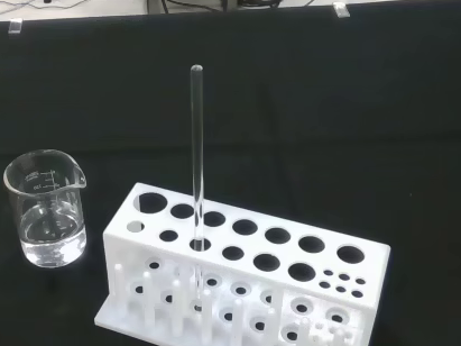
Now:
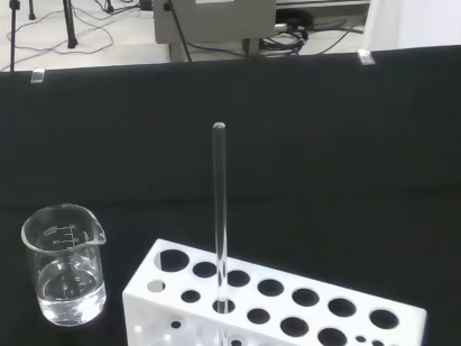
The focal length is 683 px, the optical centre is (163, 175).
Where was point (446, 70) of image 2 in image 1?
[419, 22]
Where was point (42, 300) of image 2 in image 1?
[24, 243]
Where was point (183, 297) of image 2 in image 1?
[161, 236]
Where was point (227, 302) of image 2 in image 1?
[203, 241]
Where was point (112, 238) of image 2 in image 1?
[93, 185]
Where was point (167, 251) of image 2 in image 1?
[146, 194]
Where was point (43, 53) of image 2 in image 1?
[19, 7]
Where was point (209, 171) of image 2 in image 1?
[186, 120]
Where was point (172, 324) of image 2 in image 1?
[150, 265]
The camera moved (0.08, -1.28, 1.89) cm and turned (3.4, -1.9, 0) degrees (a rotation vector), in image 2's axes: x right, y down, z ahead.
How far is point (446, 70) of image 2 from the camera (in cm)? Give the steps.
Match in image 1: (419, 22)
Lens distortion: small
Without the rotation = (419, 22) rotated by (-3.4, 1.9, 0) degrees = (442, 62)
Disparity in y = 62 - 70 = -8 px, too small to triangulate
Depth by eye ≈ 100.3 cm
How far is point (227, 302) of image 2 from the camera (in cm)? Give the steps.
Match in image 1: (203, 241)
Lens distortion: small
Without the rotation = (203, 241) rotated by (-3.4, 1.9, 0) degrees = (226, 282)
Disparity in y = 282 - 302 = -20 px
Pixels from centre = 282 - 175 = 107 px
Depth = (focal length × move down - pixels from centre × move ahead) / disparity = (683 × (-1.28) - 107 × 1.89) / (-20) = (-874.24 - 202.23) / (-20) = -1076.47 / (-20) = 53.8 cm
